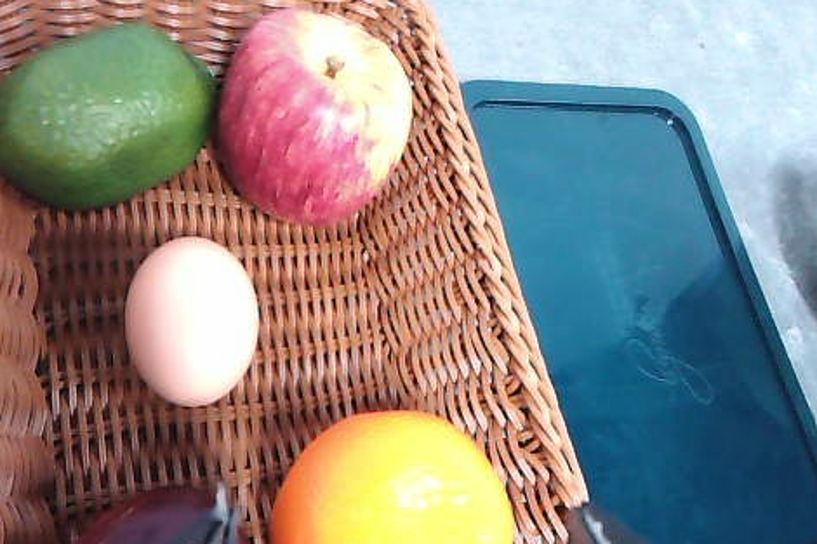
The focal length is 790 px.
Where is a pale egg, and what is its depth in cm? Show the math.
Pixel: (192, 315)
Edge pixels: (192, 238), (192, 405)
Size in the image = 405 - 238 = 167 px
Physical size ≈ 5.7 cm
Distance = focal length * physical size / size in the image = 790 * 5.7 / 167 = 27.0 cm
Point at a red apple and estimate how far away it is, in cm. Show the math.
Pixel: (315, 92)
Edge pixels: (280, 216), (345, 20)
Size in the image = sqrt((345 - 280)^2 + (216 - 20)^2) = 206 px
Physical size ≈ 7.8 cm
Distance = focal length * physical size / size in the image = 790 * 7.8 / 206 = 29.9 cm
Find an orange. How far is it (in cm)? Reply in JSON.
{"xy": [393, 527], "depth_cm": 23.7}
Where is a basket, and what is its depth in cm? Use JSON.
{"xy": [393, 306], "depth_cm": 32.7}
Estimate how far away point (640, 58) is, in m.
0.481
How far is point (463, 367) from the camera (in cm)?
30.2
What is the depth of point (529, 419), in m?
0.281
